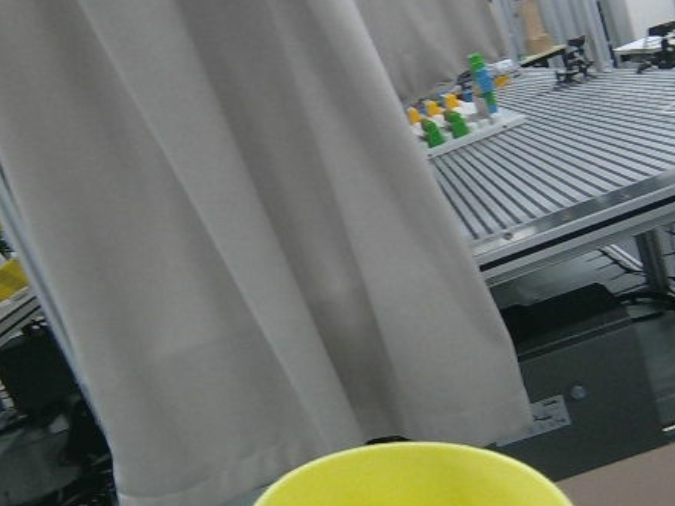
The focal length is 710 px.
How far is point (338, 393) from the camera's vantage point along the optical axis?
0.92m

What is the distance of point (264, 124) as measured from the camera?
0.96 metres

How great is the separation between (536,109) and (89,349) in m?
1.32

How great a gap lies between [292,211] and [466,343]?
29.5 centimetres

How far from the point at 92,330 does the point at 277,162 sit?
0.33m

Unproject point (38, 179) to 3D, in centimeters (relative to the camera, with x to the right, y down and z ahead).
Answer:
(-38.0, -9.3, 91.7)

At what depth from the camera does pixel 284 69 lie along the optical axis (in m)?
0.91

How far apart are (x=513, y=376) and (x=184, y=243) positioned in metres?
0.47

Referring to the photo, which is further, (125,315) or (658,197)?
(125,315)

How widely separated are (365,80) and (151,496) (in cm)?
63.6

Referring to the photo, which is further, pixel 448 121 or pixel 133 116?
pixel 448 121

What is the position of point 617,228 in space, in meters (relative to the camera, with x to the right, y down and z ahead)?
(0.349, -0.030, 0.871)

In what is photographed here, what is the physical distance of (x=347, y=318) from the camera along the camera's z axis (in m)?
0.99

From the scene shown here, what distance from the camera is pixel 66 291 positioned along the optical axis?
36.78 inches

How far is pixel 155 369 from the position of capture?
3.230ft

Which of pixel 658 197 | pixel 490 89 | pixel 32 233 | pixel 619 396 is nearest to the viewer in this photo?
pixel 658 197

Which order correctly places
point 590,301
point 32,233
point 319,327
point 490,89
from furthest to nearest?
point 490,89 > point 590,301 > point 319,327 > point 32,233

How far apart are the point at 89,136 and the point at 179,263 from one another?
0.666 ft

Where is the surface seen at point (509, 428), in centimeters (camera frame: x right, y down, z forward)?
(22.4, 23.0, 91.7)

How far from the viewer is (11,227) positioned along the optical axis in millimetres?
955

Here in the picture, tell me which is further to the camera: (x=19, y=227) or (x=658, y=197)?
(x=19, y=227)

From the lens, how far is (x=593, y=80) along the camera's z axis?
1897mm

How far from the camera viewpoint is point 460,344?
902 millimetres
